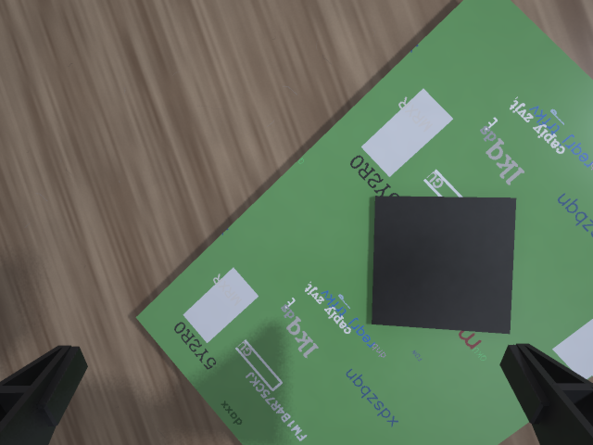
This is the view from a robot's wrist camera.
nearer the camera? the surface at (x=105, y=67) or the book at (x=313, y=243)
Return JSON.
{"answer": "book at (x=313, y=243)"}
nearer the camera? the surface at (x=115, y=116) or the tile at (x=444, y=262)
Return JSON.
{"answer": "tile at (x=444, y=262)"}
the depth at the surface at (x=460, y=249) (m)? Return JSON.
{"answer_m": 0.174}
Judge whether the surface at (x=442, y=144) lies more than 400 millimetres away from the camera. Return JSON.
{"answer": false}
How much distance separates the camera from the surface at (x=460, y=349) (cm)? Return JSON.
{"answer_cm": 17.8}
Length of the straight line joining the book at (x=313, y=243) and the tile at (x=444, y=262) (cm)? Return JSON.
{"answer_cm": 5.9}
